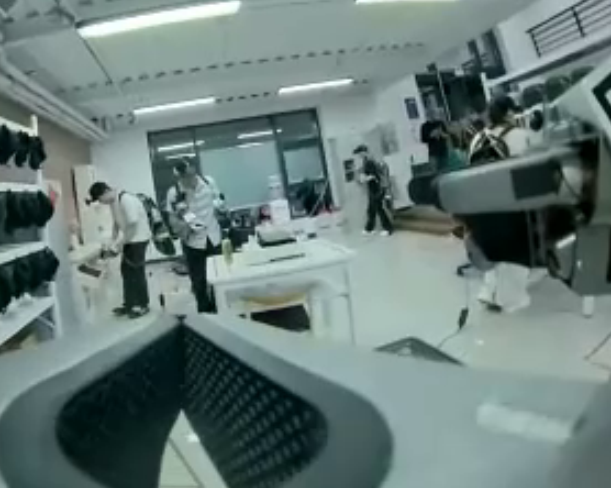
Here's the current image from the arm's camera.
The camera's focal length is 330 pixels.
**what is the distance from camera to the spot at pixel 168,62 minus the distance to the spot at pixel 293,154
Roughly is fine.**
That's about -168 cm.

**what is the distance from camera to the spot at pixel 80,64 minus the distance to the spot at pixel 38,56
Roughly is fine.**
That's about 49 cm.

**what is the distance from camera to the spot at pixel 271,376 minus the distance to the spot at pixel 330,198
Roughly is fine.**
That's about -533 cm.

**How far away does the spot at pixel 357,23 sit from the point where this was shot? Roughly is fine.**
The depth is 343 cm.

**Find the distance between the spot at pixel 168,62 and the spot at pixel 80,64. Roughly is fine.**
They're about 107 cm apart.

